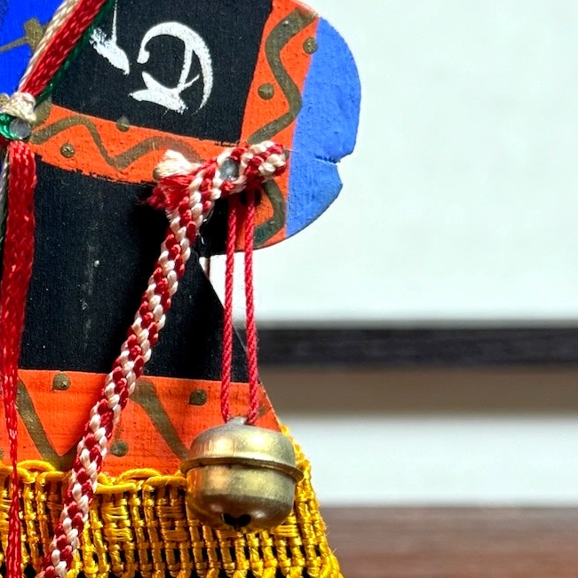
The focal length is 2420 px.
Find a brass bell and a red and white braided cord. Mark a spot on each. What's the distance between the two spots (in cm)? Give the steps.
Brass bell: pixel (242, 476), depth ≈ 31.3 cm
Red and white braided cord: pixel (100, 423), depth ≈ 32.2 cm
Difference in the image plane ≈ 1.9 cm
Depth difference = 32.2 - 31.3 = 0.9 cm
Total distance = √(difference in the image plane² + depth difference²) = √(1.9² + 0.9²) = 2.1 cm
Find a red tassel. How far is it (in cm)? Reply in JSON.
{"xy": [11, 560], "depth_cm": 32.2}
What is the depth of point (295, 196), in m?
0.339
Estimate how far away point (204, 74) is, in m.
0.332
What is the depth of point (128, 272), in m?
0.331
